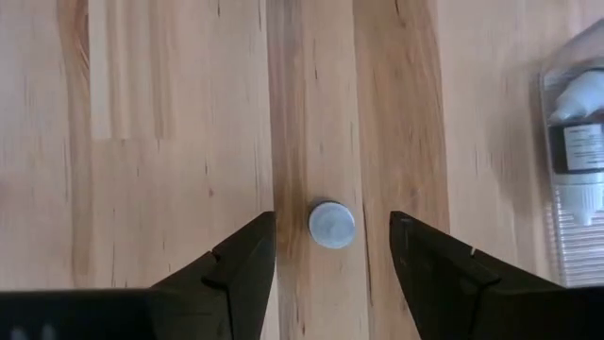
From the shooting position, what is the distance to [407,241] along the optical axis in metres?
0.089

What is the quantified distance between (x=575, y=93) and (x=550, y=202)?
55mm

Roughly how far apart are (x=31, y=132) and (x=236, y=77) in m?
0.103

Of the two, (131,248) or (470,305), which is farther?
(131,248)

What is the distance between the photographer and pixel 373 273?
0.501ft

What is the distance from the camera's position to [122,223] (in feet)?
0.489

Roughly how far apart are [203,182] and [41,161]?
0.259 ft

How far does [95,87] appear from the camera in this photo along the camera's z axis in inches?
5.89

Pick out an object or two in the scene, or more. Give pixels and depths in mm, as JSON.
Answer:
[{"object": "upright food coloring bottle", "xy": [332, 227], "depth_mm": 147}]

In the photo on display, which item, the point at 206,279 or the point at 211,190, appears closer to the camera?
the point at 206,279

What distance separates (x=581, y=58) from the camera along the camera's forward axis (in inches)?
6.30

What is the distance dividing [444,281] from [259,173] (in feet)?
0.333

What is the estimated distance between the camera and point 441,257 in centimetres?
7.2

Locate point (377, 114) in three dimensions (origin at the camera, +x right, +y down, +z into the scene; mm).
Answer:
(36, -29, 155)

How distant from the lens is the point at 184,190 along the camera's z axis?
0.151 m

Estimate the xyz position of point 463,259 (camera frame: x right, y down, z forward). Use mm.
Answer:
(36, 20, 69)

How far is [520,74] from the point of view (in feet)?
0.520
